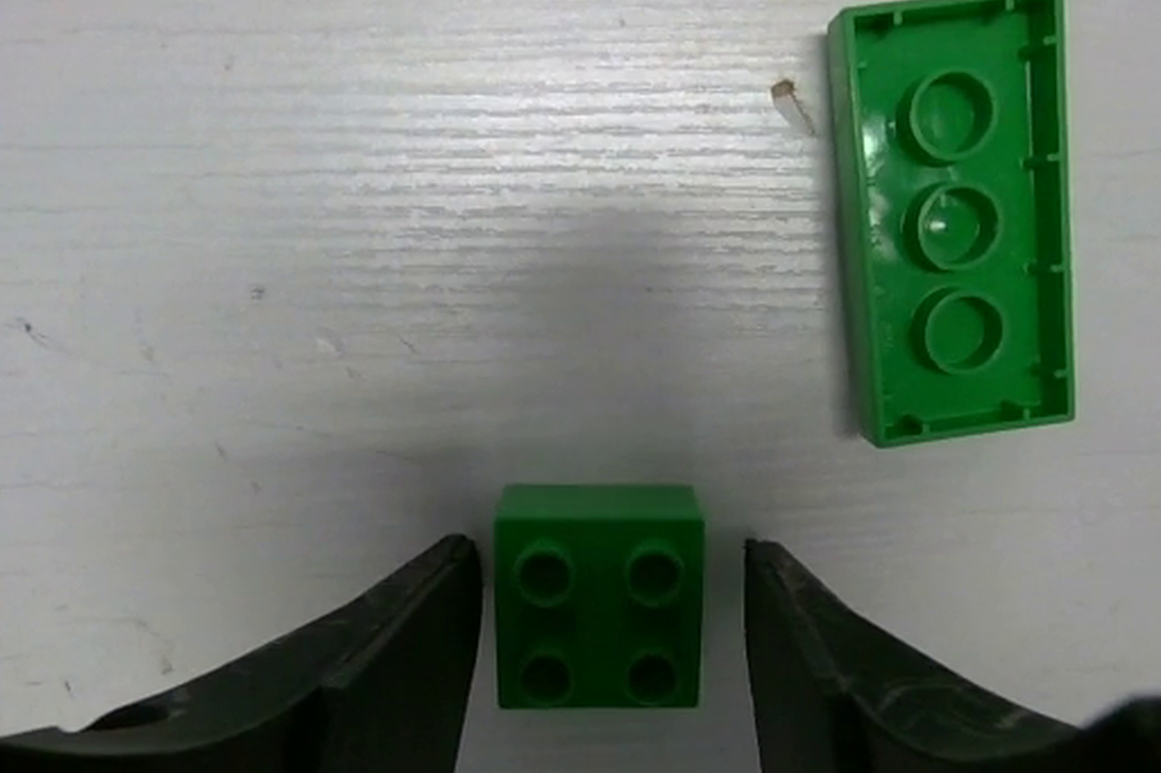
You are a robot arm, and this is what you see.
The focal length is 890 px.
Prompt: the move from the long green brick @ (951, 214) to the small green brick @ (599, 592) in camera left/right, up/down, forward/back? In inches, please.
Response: left: 2.1 / down: 2.3 / back: 0.1

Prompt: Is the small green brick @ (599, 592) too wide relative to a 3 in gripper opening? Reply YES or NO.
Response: NO.

